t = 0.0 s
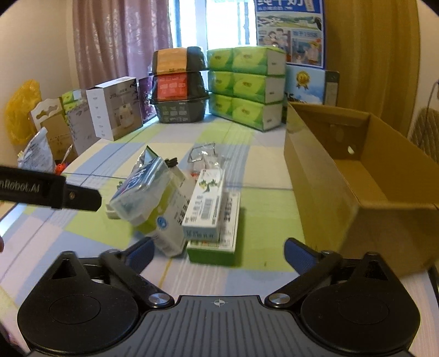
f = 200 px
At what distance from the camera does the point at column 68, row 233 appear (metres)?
0.279

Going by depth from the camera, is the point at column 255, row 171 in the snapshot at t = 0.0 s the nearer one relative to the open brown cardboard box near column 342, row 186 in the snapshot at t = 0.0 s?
no

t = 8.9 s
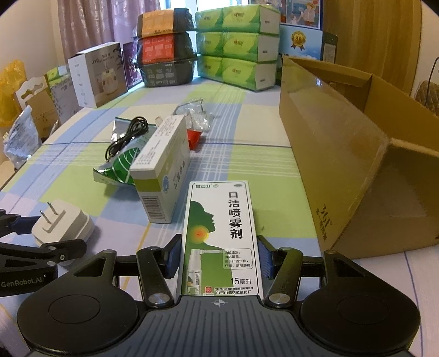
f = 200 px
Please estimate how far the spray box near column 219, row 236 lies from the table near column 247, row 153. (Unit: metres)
0.191

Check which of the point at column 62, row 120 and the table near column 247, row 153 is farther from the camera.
point at column 62, row 120

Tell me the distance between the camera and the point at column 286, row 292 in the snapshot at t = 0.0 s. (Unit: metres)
0.060

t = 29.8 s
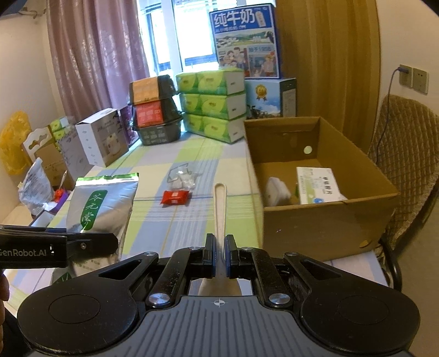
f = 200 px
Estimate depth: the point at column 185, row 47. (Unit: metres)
1.477

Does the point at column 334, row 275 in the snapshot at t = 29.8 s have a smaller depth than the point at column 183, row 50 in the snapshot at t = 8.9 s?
yes

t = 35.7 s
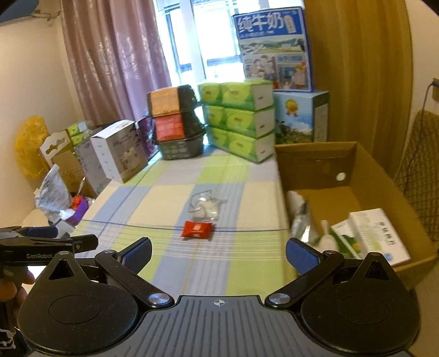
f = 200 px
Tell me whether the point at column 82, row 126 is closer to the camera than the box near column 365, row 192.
no

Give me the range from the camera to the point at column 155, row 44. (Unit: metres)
1.219

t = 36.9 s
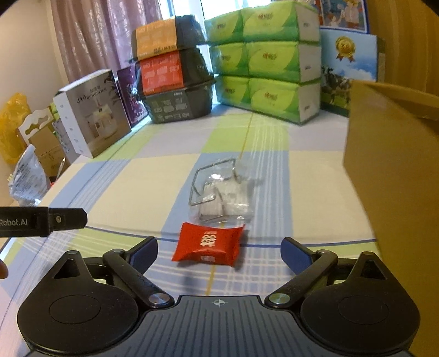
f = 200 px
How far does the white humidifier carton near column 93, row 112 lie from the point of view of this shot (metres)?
0.383

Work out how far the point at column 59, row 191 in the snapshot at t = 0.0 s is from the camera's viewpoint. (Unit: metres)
0.098

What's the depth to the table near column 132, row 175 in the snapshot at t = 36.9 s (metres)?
0.334

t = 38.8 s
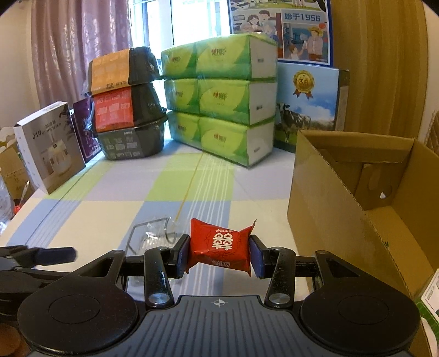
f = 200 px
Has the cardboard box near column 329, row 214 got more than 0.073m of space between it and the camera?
yes

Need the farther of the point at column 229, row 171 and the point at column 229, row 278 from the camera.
point at column 229, row 171

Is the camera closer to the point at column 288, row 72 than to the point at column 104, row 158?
yes

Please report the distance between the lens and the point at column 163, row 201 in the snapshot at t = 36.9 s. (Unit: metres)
0.268

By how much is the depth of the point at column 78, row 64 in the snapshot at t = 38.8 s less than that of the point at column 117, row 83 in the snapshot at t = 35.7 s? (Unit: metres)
0.397

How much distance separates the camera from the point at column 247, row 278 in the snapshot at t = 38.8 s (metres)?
0.211

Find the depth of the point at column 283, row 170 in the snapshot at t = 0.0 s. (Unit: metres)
0.412

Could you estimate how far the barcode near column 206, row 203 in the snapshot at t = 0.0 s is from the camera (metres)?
0.250

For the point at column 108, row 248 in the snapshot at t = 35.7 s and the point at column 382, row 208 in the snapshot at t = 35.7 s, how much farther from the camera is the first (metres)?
0.141

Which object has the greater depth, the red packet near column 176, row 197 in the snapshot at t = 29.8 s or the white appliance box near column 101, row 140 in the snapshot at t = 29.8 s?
white appliance box

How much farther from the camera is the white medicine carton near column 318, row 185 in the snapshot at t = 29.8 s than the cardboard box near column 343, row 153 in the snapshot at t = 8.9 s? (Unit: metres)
0.188

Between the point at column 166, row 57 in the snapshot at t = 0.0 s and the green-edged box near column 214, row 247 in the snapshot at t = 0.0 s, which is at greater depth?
point at column 166, row 57 in the snapshot at t = 0.0 s

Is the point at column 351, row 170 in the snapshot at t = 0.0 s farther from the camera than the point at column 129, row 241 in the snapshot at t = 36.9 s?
yes

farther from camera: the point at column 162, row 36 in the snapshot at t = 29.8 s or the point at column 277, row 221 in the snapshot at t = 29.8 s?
point at column 162, row 36 in the snapshot at t = 29.8 s

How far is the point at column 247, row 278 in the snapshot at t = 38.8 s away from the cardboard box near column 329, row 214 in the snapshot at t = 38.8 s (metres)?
0.118

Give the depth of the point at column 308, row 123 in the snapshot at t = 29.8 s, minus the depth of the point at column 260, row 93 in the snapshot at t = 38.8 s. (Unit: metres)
0.149

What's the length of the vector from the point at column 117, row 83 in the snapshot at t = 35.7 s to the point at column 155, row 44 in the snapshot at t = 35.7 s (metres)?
0.453

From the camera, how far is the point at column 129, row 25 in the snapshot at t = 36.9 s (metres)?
0.978

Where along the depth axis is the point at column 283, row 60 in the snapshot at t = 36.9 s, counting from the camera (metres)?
0.309

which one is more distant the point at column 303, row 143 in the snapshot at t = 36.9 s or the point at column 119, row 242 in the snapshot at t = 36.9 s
point at column 303, row 143 in the snapshot at t = 36.9 s

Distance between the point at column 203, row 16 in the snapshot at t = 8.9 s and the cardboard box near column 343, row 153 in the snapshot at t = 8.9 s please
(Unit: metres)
0.626

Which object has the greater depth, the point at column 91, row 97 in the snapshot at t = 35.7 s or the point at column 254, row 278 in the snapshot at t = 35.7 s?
point at column 91, row 97 in the snapshot at t = 35.7 s

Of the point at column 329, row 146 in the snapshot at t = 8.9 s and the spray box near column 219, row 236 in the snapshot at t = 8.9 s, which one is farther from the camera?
point at column 329, row 146 in the snapshot at t = 8.9 s

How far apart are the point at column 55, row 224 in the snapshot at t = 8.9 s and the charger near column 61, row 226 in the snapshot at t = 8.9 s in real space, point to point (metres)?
0.011

